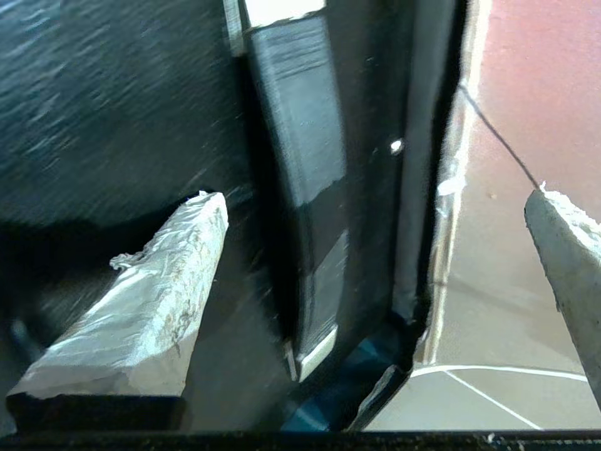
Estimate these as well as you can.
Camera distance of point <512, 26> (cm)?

I'd say 37.8 cm.

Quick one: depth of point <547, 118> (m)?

0.391 m.

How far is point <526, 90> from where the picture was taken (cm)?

39.6 cm or so.

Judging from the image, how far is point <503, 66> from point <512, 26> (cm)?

roughly 4.0 cm

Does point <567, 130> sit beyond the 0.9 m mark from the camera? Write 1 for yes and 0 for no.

0

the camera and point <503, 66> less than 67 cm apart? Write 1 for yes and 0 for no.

1

